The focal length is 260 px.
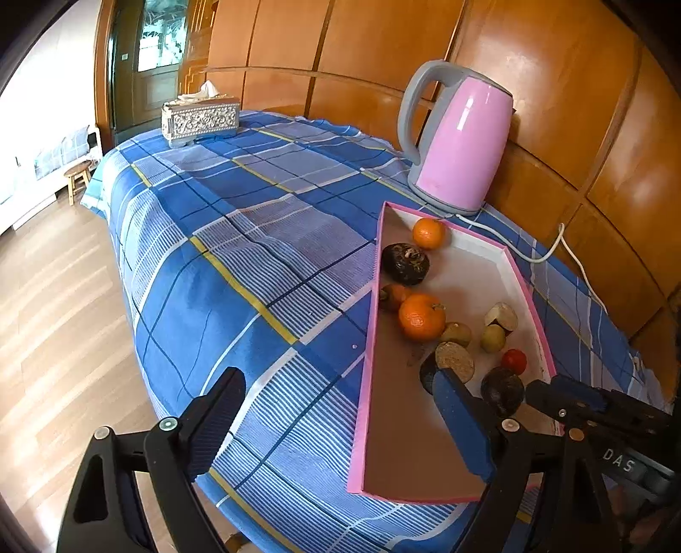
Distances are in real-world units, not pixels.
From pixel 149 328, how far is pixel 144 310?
2.2 cm

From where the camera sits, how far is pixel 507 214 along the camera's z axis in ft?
1.541

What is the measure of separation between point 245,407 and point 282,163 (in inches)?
14.85

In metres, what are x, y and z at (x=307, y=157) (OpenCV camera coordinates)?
(-0.057, -0.253, 0.426)

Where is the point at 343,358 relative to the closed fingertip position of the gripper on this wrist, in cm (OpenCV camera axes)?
(0.4, 0.9, 5.1)

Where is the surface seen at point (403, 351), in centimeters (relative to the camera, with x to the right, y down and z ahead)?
(5.0, 4.2, 19.5)

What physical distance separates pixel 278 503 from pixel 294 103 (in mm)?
920

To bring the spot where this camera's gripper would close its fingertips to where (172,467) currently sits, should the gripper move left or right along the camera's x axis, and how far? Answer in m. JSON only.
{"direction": "left", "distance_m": 0.044}

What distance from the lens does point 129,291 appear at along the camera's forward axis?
0.780ft

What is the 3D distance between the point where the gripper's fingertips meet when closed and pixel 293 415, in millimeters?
61

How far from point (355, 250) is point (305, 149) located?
315 mm

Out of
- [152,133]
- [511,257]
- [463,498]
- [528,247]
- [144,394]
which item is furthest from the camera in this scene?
[144,394]

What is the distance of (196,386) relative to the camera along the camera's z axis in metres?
0.191

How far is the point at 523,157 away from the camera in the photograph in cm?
38.3

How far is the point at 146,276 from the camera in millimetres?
225

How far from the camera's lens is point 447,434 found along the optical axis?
6.12 inches

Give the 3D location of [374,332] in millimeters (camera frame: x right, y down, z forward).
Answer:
(23, 23, 167)

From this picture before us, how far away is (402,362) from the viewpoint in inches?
7.42

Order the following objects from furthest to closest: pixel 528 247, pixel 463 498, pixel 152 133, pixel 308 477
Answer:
pixel 152 133 → pixel 528 247 → pixel 308 477 → pixel 463 498

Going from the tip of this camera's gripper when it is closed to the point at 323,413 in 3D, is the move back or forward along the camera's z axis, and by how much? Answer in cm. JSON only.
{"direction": "forward", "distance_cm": 2.8}

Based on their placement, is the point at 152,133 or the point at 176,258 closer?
the point at 176,258

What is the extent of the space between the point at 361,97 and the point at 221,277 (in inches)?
24.58

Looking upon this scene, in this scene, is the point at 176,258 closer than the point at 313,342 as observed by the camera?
No

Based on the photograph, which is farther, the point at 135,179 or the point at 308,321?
the point at 135,179

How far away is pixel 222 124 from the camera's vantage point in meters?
0.432

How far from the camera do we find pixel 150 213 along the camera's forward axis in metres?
0.252

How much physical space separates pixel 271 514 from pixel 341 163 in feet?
1.651
